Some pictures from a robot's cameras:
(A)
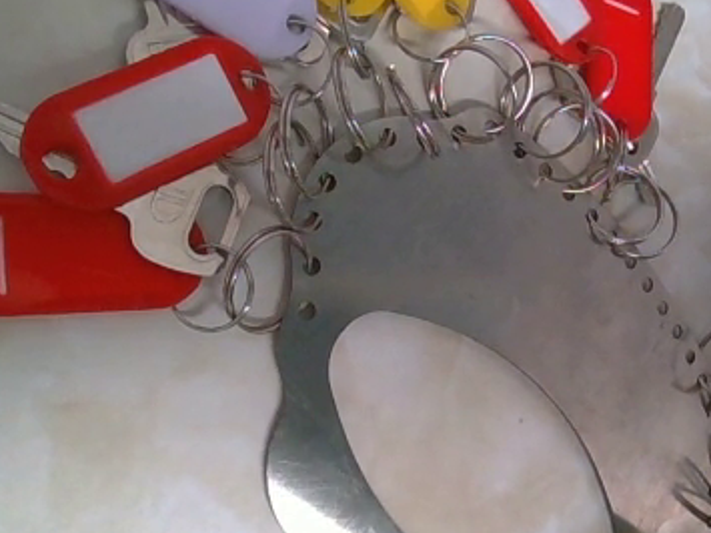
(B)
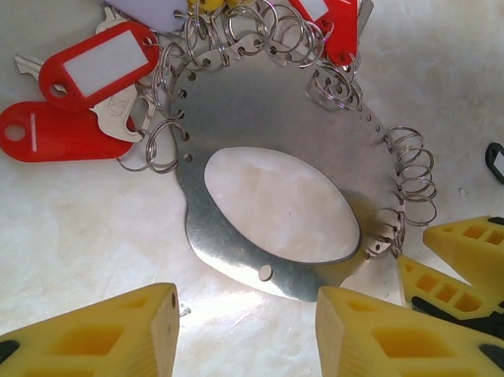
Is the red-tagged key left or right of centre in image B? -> Left.
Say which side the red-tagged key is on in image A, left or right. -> Left.
